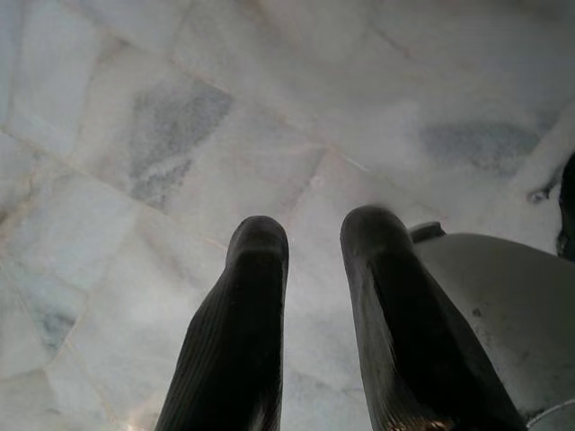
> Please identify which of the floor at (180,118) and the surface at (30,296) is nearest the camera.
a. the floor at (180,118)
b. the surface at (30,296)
a
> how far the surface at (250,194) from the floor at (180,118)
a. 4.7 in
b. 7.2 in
b
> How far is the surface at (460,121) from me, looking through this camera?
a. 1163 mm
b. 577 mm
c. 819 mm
b
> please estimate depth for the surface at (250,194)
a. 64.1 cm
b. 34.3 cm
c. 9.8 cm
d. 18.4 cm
a
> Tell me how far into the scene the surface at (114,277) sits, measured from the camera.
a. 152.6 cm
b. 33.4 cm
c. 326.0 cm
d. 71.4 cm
d
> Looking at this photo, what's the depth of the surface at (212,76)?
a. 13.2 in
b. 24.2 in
b
